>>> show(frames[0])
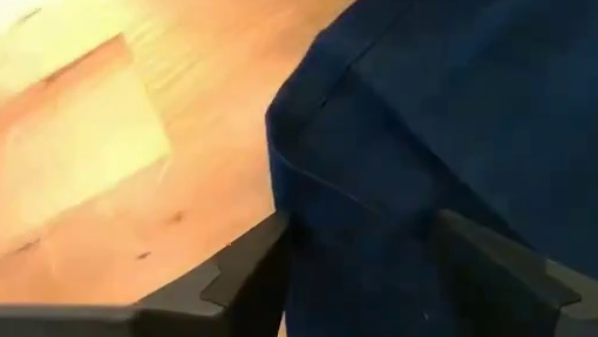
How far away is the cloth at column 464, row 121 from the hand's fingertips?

roughly 4.1 centimetres

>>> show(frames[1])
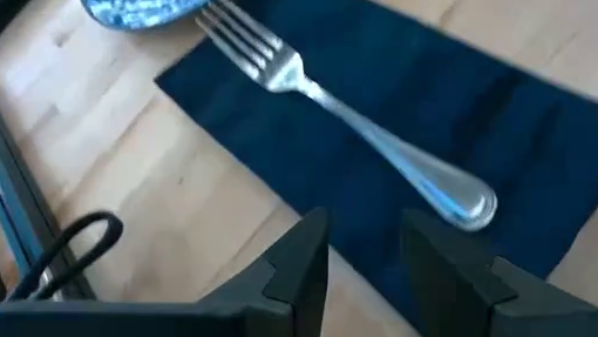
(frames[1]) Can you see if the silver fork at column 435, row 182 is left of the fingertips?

no

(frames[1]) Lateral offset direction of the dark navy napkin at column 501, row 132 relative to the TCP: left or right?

right

